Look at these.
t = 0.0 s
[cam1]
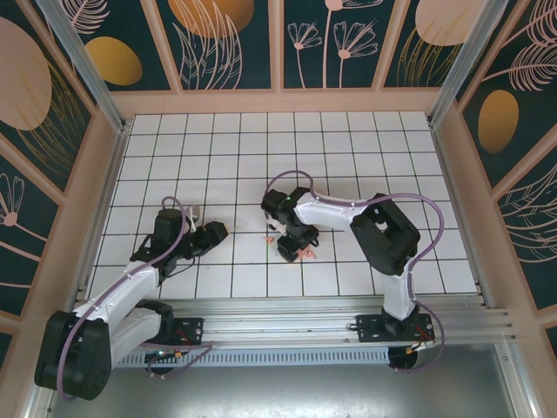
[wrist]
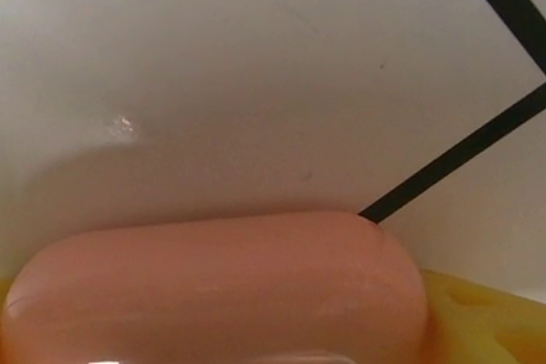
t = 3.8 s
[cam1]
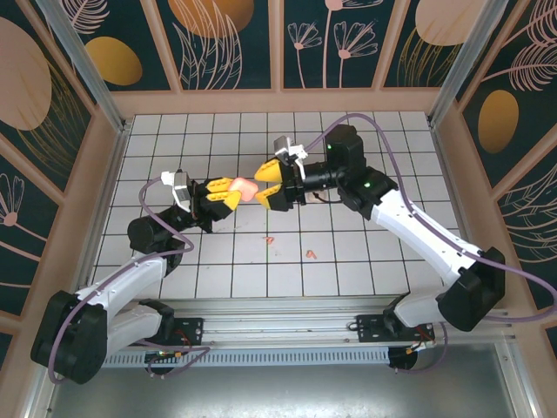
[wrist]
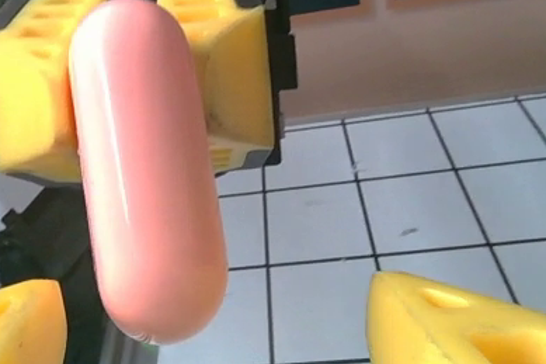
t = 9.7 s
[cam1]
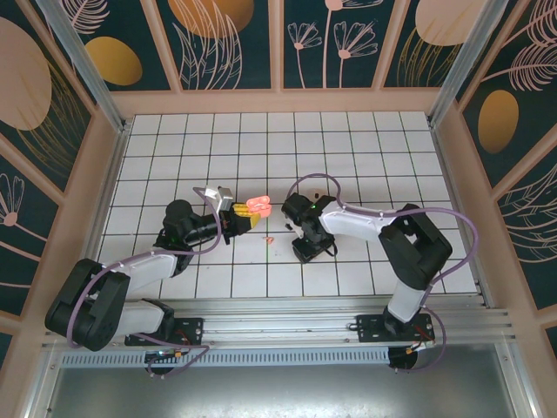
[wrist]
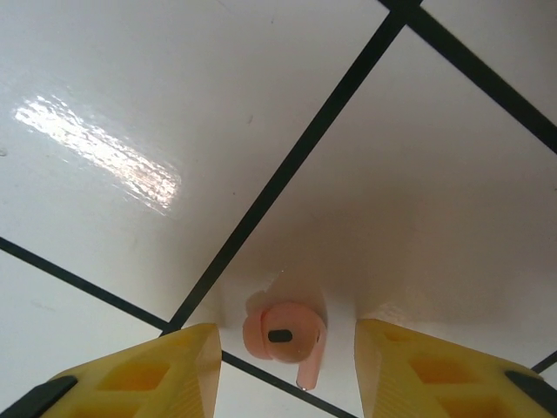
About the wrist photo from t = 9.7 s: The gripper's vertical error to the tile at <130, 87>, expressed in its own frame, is 6 centimeters up.
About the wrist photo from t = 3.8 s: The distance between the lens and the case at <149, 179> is 8 centimeters.
